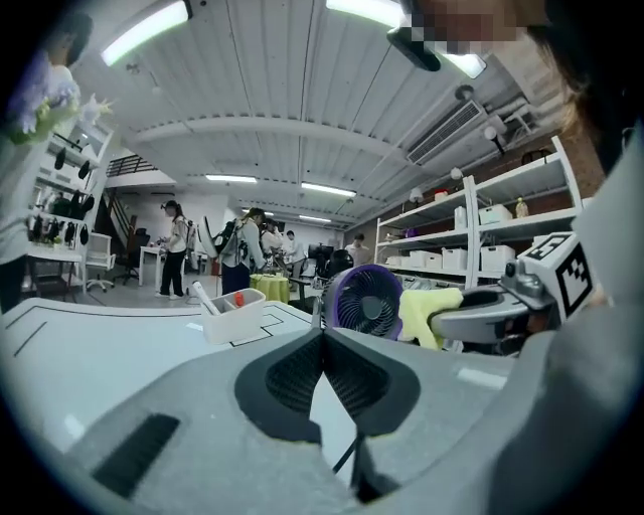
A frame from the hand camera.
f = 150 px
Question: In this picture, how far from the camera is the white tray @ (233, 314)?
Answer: about 0.26 m

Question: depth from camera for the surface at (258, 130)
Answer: about 1.79 m

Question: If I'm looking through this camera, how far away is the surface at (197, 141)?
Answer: about 2.00 m

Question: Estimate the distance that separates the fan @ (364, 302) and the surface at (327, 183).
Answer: about 3.92 m

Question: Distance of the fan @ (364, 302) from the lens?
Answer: about 0.24 m

